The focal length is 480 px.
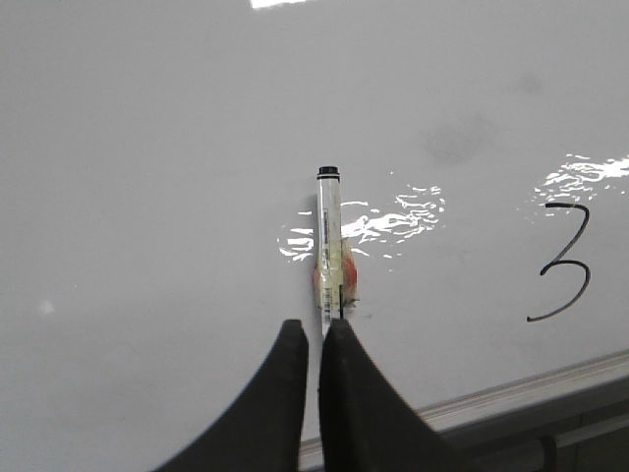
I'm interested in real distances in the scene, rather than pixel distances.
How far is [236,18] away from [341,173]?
134 millimetres

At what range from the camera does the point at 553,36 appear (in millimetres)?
371

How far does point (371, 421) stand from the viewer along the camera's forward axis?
0.073 m

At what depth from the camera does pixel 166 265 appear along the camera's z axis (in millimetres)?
326

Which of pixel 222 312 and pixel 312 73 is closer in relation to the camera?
pixel 222 312

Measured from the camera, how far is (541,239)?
13.98 inches

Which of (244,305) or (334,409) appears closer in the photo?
(334,409)

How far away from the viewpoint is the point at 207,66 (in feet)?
1.126

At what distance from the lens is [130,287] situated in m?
0.322

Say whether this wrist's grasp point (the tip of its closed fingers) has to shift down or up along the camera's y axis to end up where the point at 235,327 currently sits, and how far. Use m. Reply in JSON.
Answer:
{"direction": "down", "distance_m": 0.042}

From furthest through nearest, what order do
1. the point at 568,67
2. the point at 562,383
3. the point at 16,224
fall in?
1. the point at 568,67
2. the point at 562,383
3. the point at 16,224

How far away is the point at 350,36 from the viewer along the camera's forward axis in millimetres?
357

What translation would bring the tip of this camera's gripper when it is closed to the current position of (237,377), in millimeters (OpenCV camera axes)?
(-51, 74, 206)

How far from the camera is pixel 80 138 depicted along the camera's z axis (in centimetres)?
32.9

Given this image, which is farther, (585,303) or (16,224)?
(585,303)

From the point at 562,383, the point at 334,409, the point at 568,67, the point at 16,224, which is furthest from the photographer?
the point at 568,67

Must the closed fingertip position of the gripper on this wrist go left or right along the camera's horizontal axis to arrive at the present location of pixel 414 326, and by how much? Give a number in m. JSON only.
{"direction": "right", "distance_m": 0.069}

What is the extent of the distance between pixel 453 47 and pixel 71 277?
314 mm

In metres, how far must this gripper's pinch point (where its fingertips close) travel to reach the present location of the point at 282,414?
0.043

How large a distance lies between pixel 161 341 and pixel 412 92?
0.247 meters

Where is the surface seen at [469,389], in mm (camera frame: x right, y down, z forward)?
(107, 121, 339)

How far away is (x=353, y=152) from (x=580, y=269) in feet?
0.611

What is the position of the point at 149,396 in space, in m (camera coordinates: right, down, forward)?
(-0.107, 0.117, 0.316)

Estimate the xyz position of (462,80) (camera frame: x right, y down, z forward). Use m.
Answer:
(0.109, -0.101, 0.362)

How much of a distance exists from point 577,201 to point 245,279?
0.818ft

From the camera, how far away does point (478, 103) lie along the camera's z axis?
0.361 meters

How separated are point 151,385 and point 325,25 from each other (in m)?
0.277
